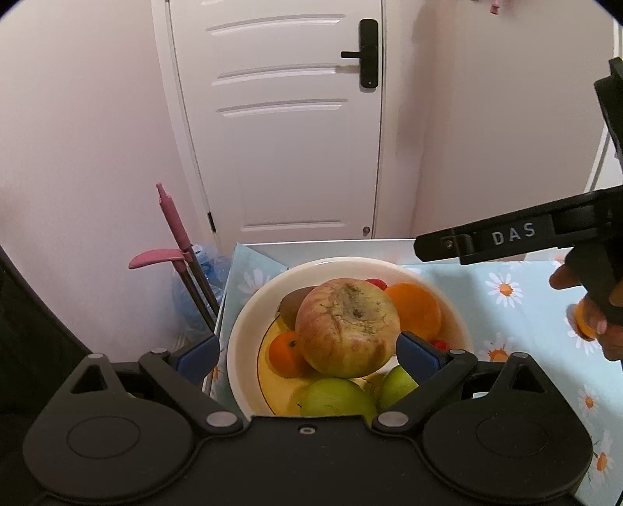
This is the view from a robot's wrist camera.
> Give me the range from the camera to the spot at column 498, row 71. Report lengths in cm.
approximately 46.7 centimetres
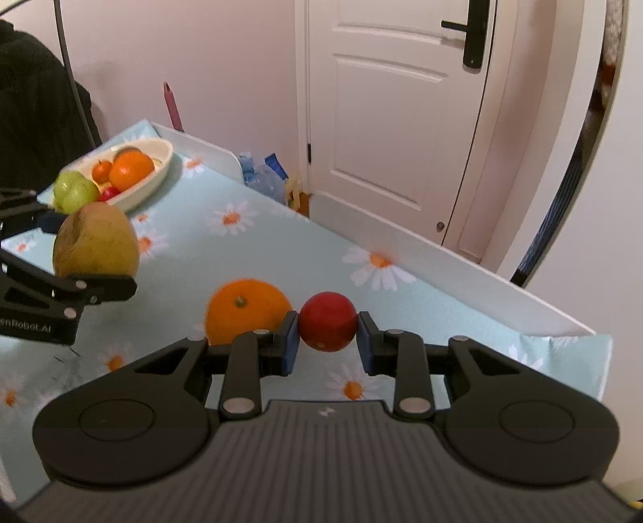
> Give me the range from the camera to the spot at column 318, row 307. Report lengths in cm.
approximately 13.4 centimetres
